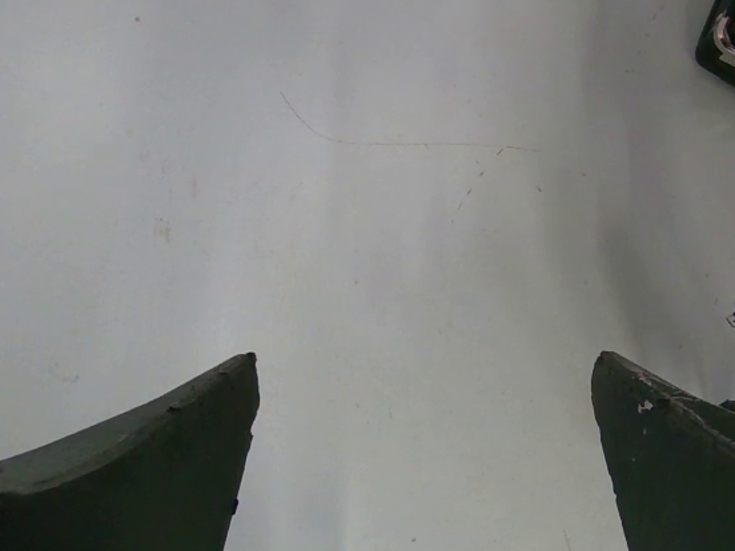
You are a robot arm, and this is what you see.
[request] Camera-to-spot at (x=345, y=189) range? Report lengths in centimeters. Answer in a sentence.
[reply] From the viewpoint of this photo, the spot at (x=345, y=189) is 34.9 centimetres away.
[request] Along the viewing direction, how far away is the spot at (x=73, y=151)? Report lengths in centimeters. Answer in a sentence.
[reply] The spot at (x=73, y=151) appears at a camera distance of 33.9 centimetres.
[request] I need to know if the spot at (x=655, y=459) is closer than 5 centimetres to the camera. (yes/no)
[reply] no
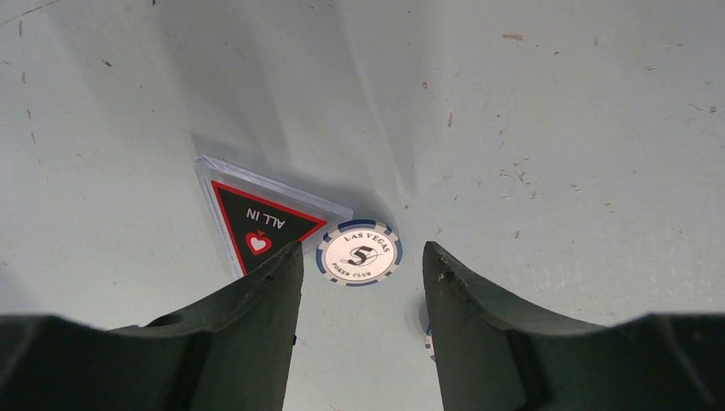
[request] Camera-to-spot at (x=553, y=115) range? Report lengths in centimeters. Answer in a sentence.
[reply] From the viewpoint of this photo, the spot at (x=553, y=115) is 14.7 centimetres away.
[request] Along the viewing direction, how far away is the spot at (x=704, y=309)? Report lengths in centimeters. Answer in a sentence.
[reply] The spot at (x=704, y=309) appears at a camera distance of 18.1 centimetres.
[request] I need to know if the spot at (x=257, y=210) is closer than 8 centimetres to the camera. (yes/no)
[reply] no
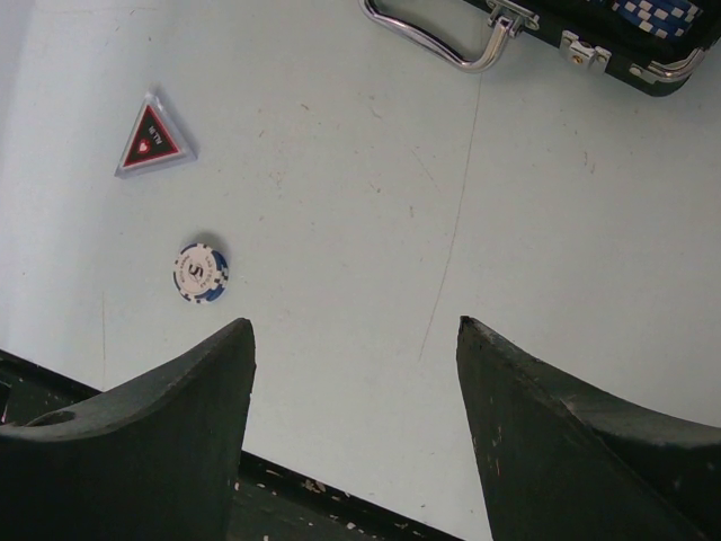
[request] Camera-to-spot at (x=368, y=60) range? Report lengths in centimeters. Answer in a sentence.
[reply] From the viewpoint of this photo, the spot at (x=368, y=60) is 33.0 centimetres away.
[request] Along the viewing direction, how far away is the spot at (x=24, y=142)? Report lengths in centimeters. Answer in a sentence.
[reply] The spot at (x=24, y=142) appears at a camera distance of 42.9 centimetres.
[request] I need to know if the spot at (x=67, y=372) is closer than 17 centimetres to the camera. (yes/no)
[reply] no
